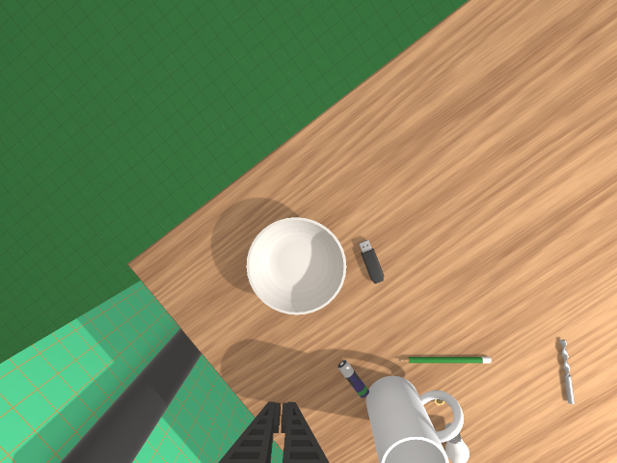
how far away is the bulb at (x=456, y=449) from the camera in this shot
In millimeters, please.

448

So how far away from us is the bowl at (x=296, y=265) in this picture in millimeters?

437

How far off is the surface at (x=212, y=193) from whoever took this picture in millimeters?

1062

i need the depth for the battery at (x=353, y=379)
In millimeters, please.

447

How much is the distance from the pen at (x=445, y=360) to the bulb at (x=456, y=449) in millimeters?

111

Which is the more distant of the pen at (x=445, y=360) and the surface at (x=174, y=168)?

surface at (x=174, y=168)

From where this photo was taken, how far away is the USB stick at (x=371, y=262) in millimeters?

430

